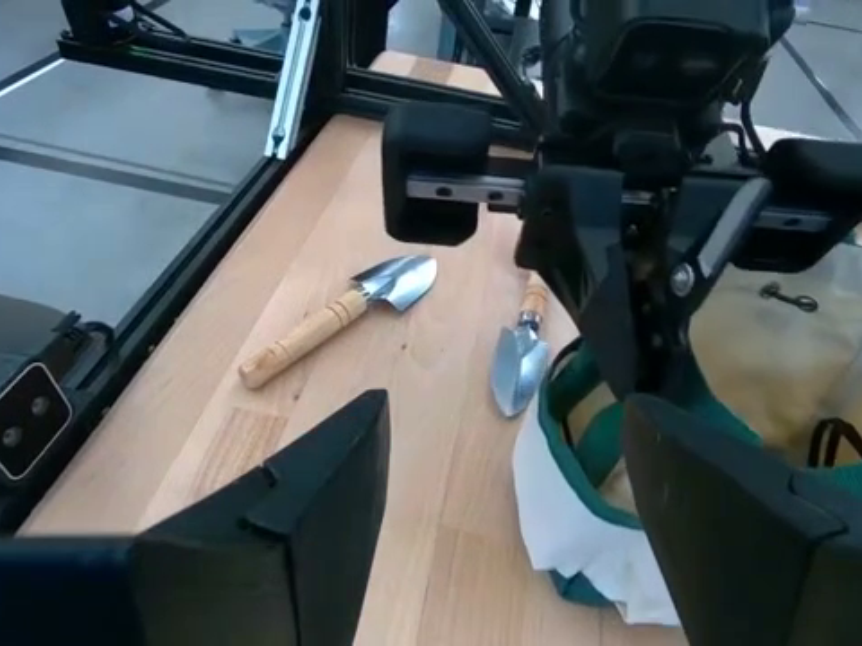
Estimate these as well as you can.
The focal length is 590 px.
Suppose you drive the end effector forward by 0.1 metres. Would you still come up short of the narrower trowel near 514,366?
yep

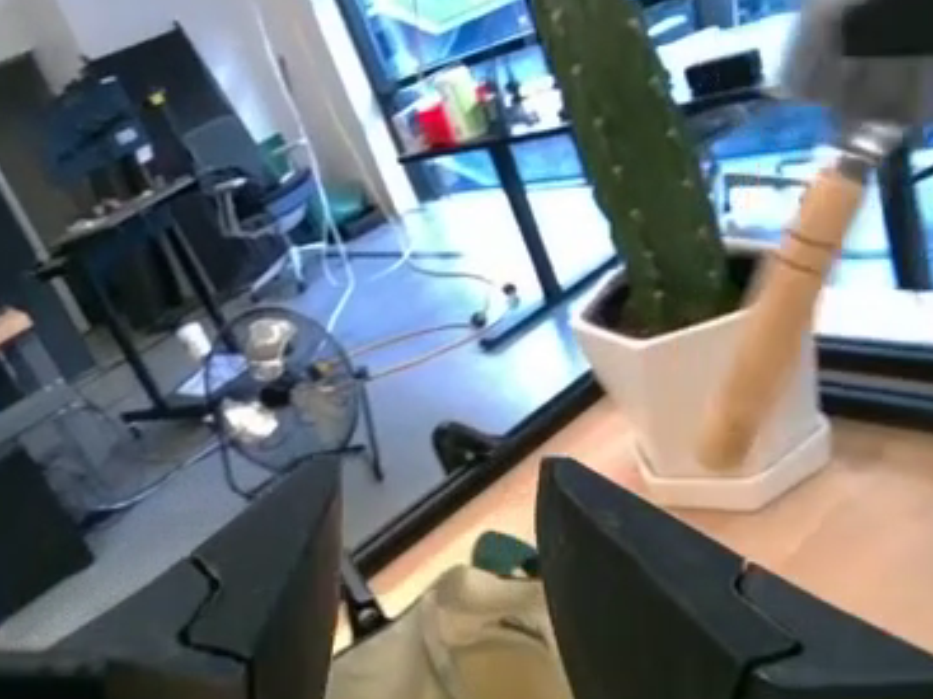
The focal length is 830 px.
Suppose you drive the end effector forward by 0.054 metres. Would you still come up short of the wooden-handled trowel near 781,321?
yep

